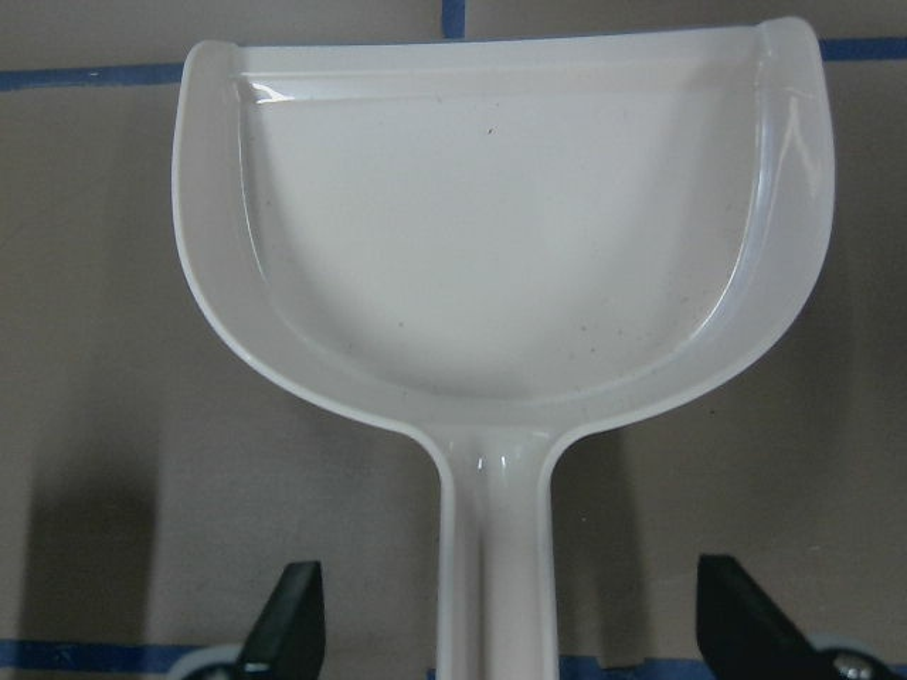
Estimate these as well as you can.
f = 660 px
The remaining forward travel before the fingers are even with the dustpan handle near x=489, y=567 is 0.03m.
